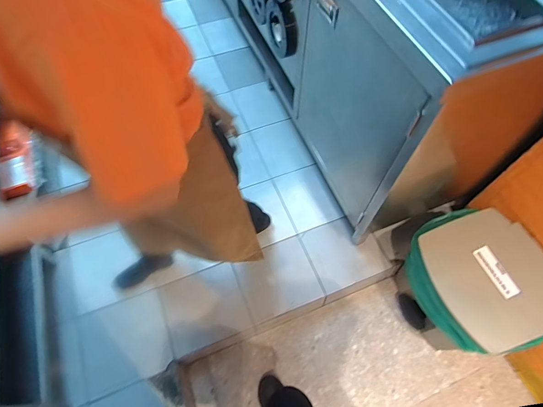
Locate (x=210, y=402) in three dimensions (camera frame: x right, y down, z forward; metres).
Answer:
(-0.220, 0.725, 1.231)

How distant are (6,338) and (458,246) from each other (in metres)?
1.403

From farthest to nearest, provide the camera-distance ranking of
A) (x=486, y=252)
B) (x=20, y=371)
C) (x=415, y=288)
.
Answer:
(x=415, y=288)
(x=486, y=252)
(x=20, y=371)

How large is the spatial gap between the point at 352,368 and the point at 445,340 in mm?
375

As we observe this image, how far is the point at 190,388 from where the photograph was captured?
124.1cm

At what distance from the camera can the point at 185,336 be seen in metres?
1.212

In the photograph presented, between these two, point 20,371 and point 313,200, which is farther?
point 313,200

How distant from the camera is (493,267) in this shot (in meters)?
1.059

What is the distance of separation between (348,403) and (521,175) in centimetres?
99.9

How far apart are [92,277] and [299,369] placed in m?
0.857

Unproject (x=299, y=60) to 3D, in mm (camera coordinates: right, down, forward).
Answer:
(102, -520, 1228)

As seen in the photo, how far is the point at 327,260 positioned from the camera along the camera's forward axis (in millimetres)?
1370

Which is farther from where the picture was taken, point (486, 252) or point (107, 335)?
point (107, 335)

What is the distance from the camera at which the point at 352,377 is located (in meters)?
1.282

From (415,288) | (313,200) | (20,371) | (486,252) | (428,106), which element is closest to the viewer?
(428,106)

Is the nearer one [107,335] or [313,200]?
[107,335]

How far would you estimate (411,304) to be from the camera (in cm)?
135.5

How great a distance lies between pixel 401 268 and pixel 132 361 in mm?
1067

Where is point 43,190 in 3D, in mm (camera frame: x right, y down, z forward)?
(-861, -49, 1291)

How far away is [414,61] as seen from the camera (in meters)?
0.663

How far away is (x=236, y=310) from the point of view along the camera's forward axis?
1244 millimetres

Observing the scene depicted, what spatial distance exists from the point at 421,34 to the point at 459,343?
92.7cm

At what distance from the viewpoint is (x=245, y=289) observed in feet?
4.180
